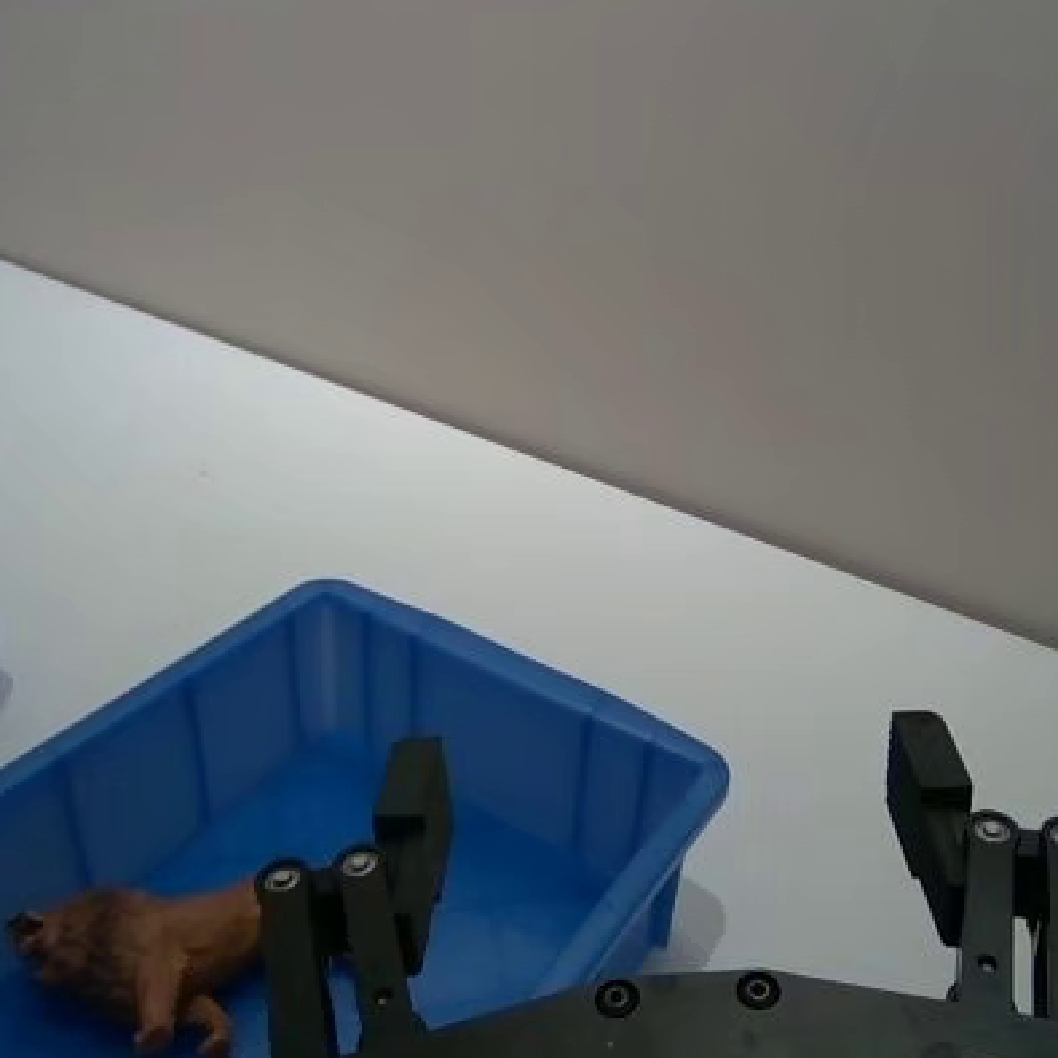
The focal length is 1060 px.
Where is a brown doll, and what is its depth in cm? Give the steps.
Pixel: (145, 954)
Opposite edges: (132, 891), (140, 1051)
Size in the image = √((140 - 132)² + (1051 - 891)²) = 160 px
True size ≈ 4.4 cm
Depth = focal length · true size / size in the image = 1060 · 4.4 / 160 = 29.1 cm
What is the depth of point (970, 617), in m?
0.558
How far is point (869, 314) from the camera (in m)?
0.524
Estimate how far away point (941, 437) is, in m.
0.530
